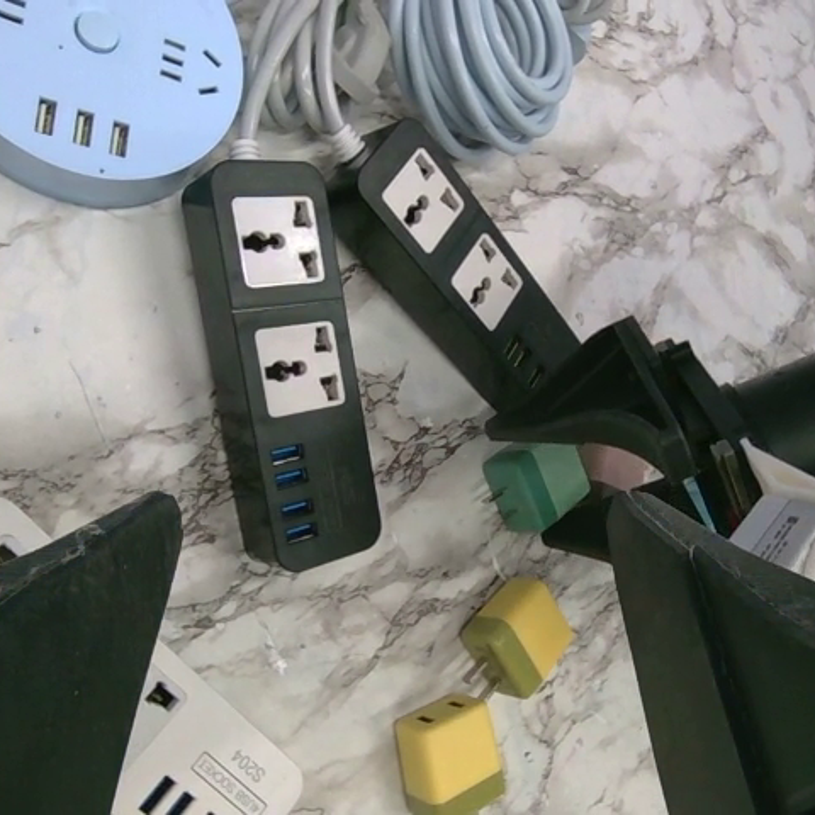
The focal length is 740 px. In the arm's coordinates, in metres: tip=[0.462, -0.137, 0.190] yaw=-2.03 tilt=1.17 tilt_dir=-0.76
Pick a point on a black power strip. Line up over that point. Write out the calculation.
Black power strip: pixel (253, 204)
Spot straight below the gripper: (159, 536)
Error right in the image: about 0.012 m
Error up in the image: about 0.123 m
Image right, in the arm's axes = (cos(yaw), sin(yaw)) = (cos(-2.03), sin(-2.03)) = (-0.443, -0.896)
Image up, in the arm's axes = (-sin(yaw), cos(yaw)) = (0.896, -0.443)
Move = error right * image right + error up * image up = 0.012 * (-0.443, -0.896) + 0.123 * (0.896, -0.443) = (0.105, -0.065) m
Target = tip + move = (0.462, -0.137) + (0.105, -0.065) = (0.567, -0.202) m
Distance to move = sqrt(0.105^2 + (-0.065)^2) = 0.123 m
Lined up before moving (within 0.02 m)? 0.123 >= 0.02, so no
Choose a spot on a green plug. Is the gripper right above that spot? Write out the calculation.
Green plug: pixel (533, 474)
Spot straight below the gripper: (159, 536)
Error right in the image: about 0.173 m
Error up in the image: about 0.034 m
Image right, in the arm's axes = (cos(yaw), sin(yaw)) = (cos(-2.03), sin(-2.03)) = (-0.443, -0.896)
Image up, in the arm's axes = (-sin(yaw), cos(yaw)) = (0.896, -0.443)
Move = error right * image right + error up * image up = 0.173 * (-0.443, -0.896) + 0.034 * (0.896, -0.443) = (-0.046, -0.170) m
Target = tip + move = (0.462, -0.137) + (-0.046, -0.170) = (0.416, -0.307) m
Distance to move = sqrt((-0.046)^2 + (-0.170)^2) = 0.176 m
Lined up (within 0.02 m)? 0.176 >= 0.02, so no
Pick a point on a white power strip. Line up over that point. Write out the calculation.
White power strip: pixel (202, 764)
Spot straight below the gripper: (159, 536)
Error right in the image: about 0.013 m
Error up in the image: about -0.080 m
Image right, in the arm's axes = (cos(yaw), sin(yaw)) = (cos(-2.03), sin(-2.03)) = (-0.443, -0.896)
Image up, in the arm's axes = (-sin(yaw), cos(yaw)) = (0.896, -0.443)
Move = error right * image right + error up * image up = 0.013 * (-0.443, -0.896) + (-0.080) * (0.896, -0.443) = (-0.077, 0.024) m
Target = tip + move = (0.462, -0.137) + (-0.077, 0.024) = (0.385, -0.113) m
Distance to move = sqrt((-0.077)^2 + 0.024^2) = 0.081 m
Lined up before moving (within 0.02 m)? 0.081 >= 0.02, so no
